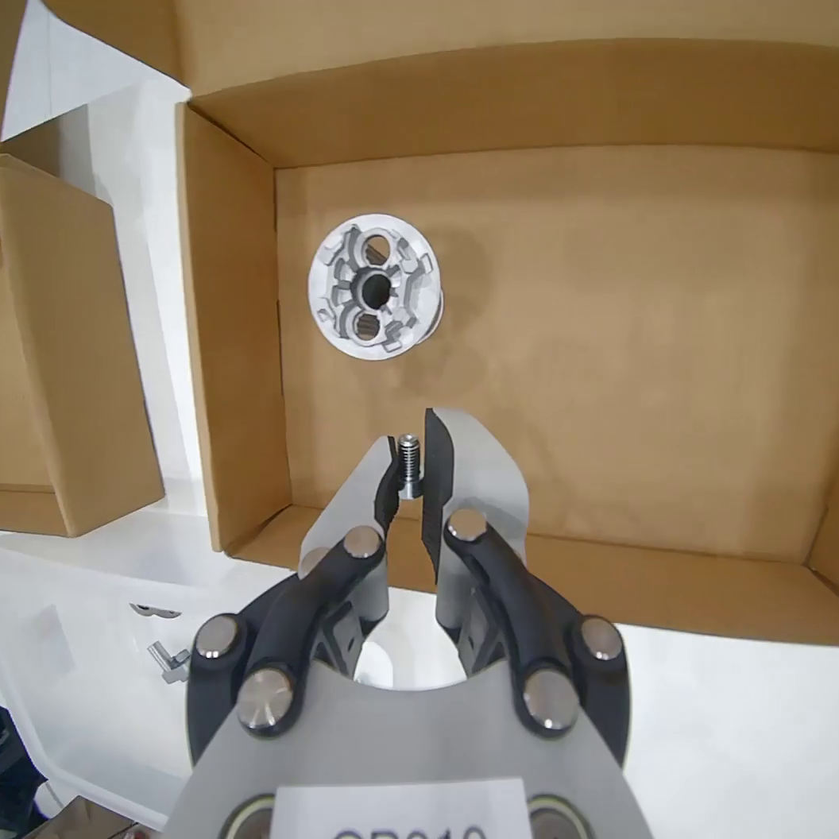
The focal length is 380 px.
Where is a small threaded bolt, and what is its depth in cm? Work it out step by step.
Pixel: (409, 465)
Endpoints: (408, 433), (411, 499)
Apparent size = √((411 − 408)² + (499 − 433)²) = 66 px
Physical size ≈ 2.0 cm
Depth = focal length × physical size / apparent size = 380 × 2.0 / 66 = 11.5 cm
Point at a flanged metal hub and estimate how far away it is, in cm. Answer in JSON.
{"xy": [376, 286], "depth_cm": 16.6}
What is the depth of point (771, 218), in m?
0.170
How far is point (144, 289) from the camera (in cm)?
25.6
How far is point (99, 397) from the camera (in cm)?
22.6
